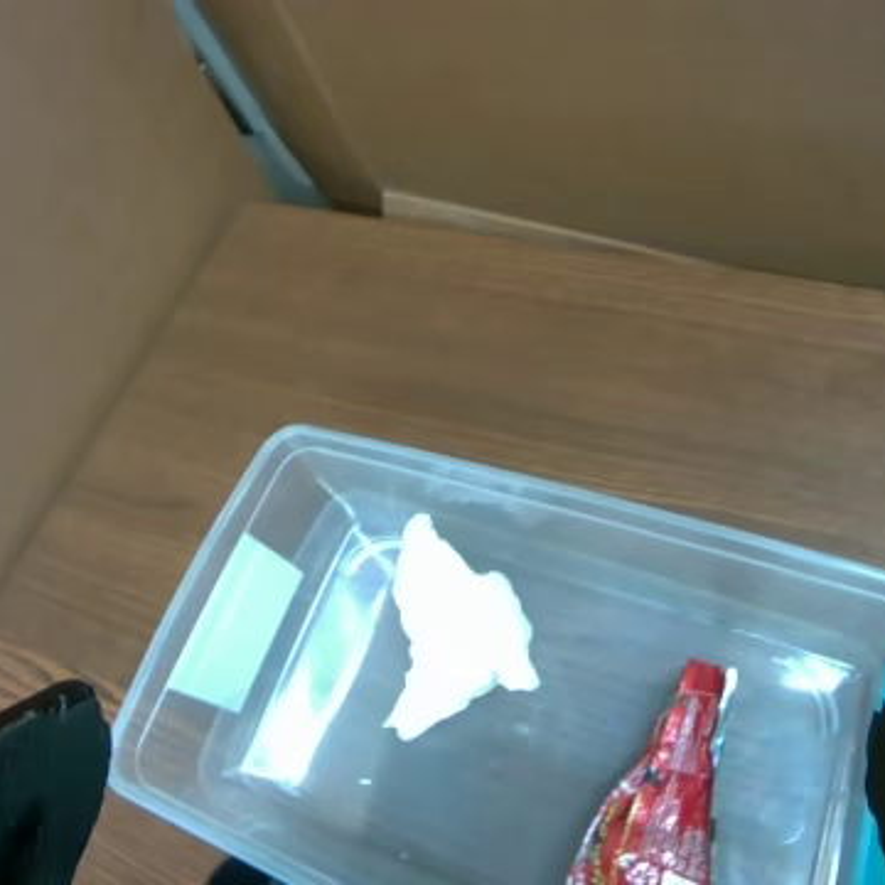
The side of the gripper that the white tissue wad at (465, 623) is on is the left.
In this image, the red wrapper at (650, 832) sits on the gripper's right.
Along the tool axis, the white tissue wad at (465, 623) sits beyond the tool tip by 10 in.
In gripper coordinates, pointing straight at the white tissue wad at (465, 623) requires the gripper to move down.
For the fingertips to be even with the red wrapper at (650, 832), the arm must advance 7 in.
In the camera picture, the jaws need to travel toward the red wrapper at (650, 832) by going down.
